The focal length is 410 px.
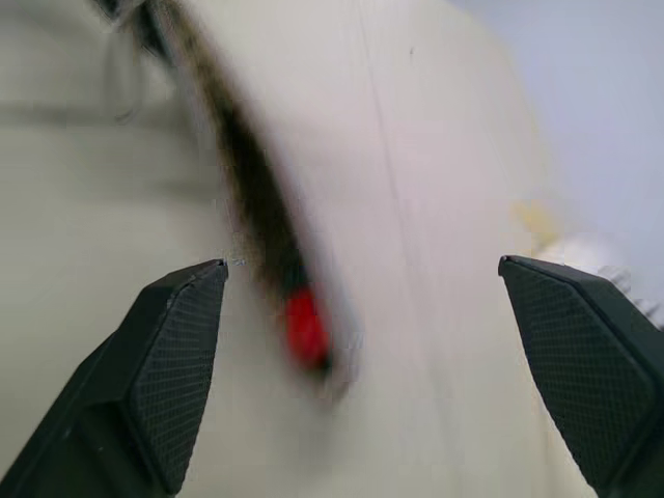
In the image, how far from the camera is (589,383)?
6.9cm

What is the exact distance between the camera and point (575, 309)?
0.236 ft

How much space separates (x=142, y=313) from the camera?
6.9 cm

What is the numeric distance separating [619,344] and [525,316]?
0.028 m

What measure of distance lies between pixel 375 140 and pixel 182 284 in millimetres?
303

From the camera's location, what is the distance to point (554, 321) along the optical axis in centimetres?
7.8

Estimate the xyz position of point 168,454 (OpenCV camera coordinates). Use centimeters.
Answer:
(-2.6, 3.4, 6.7)

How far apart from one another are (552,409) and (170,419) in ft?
0.236

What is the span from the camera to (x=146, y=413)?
6.1cm

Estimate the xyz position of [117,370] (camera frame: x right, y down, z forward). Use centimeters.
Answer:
(-3.1, 1.8, 6.0)

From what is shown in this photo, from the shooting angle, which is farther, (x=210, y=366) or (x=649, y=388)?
(x=210, y=366)

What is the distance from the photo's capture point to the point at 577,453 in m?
0.073

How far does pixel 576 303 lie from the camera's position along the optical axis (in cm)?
7.2

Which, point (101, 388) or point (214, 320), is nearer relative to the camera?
point (101, 388)

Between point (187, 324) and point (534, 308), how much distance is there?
7.1 centimetres

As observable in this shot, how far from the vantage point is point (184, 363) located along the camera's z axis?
2.90 inches

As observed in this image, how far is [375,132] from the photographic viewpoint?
36.0 centimetres

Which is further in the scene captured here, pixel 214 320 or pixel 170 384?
pixel 214 320

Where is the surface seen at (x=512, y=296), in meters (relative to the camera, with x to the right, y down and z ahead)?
(0.044, 0.011, 0.097)

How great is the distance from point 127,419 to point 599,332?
7.4cm
